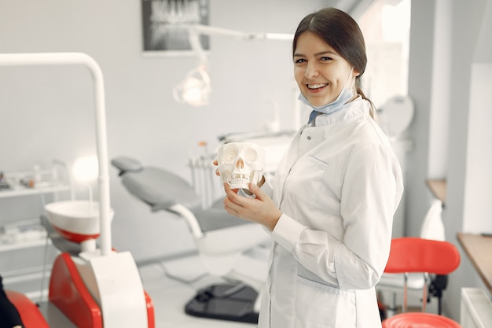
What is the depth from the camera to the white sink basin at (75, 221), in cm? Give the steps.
Edge pixels: (45, 215), (99, 215)
Physical size across the view ≈ 22.9 cm
Size in pixels = 99 - 45 = 54 px
Focal length ≈ 550 px
Distance from the camera = focal length · physical size / size in pixels = 550 · 22.9 / 54 = 233.2 cm
